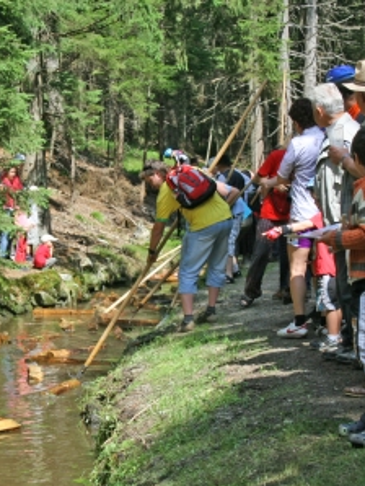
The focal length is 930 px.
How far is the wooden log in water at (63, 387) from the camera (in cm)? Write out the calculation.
Opposite edges: (50, 392), (80, 379)
Actual span ~ 38.4 cm
Span in the image = sqrt((80 - 50)**2 + (392 - 379)**2) = 33 px
Depth = focal length * actual span / span in the image = 930 * 38.4 / 33 = 1082.2 cm
